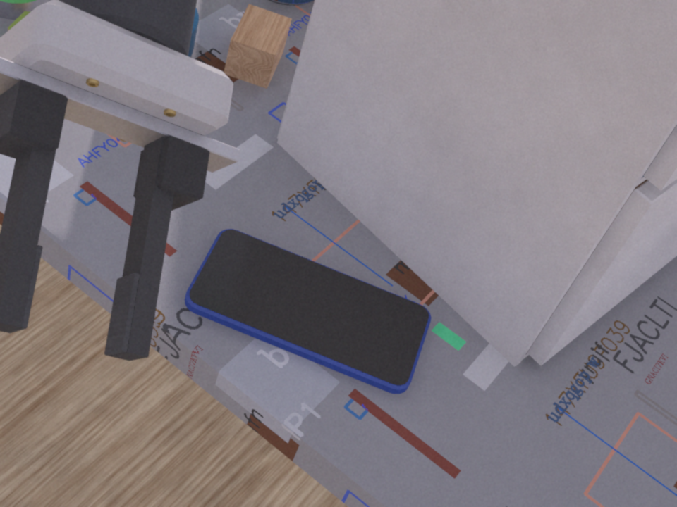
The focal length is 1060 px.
Prompt: Checking: how far is the block @ (257, 46) from my camera right now, in inches? Reply in plain English.
Response: The scene depth at the block @ (257, 46) is 30.3 in.

Prompt: Checking: how far is the phone @ (309, 310) from the block @ (257, 46), in inches? Reply in plain English.
Response: A string stretched from the phone @ (309, 310) to the block @ (257, 46) would measure 8.7 in.

Prompt: which one is more distant point (55, 313) or point (406, 299)
Reply in plain English.
Response: In this photo, of point (55, 313) and point (406, 299), the more distant one is point (55, 313).

Prompt: When you look at this photo, can you tell me which of the two, point (320, 499) or point (599, 407), is positioned farther away from the camera that took it? Reply in plain English.
Response: Of point (320, 499) and point (599, 407), the more distant from the viewpoint is point (320, 499).

Prompt: What's the range from the camera to the phone @ (309, 310), in inches? Reply in plain English.
Response: The phone @ (309, 310) lies at roughly 25.9 in from the camera.

